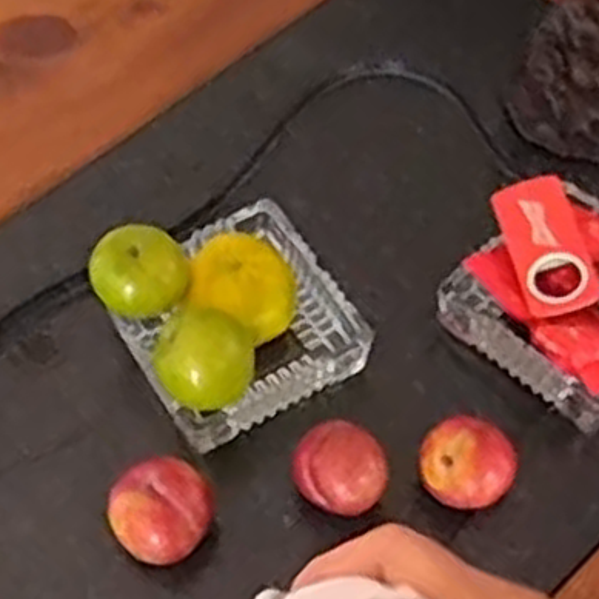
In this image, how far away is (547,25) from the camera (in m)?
0.708

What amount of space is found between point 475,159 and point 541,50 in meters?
0.079

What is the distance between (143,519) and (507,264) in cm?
25.2

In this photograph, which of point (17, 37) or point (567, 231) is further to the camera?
point (17, 37)

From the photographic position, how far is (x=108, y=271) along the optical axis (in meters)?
0.599

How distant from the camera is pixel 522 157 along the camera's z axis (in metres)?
0.733

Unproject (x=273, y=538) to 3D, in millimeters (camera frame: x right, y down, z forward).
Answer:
(-14, 130, 595)

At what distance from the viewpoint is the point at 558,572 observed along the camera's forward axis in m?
0.587

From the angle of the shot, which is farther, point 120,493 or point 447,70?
point 447,70

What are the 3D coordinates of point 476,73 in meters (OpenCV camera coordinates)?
(0.121, -0.154, 0.766)

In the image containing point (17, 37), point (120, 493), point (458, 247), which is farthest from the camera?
point (17, 37)

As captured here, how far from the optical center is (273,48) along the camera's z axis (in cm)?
75.7

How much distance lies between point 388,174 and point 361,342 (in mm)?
146

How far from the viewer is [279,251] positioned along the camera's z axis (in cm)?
66.8

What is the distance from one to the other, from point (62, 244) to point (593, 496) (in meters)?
0.352

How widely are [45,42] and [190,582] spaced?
0.395 metres

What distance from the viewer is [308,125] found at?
0.742 m

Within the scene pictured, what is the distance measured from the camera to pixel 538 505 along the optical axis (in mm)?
603

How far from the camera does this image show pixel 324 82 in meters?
0.762

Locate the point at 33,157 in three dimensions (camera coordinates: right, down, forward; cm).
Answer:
(-17.1, -9.1, 71.4)

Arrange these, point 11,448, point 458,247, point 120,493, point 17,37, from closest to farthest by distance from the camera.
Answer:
point 120,493
point 11,448
point 458,247
point 17,37

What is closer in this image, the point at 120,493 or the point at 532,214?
the point at 120,493

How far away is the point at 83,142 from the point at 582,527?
391mm
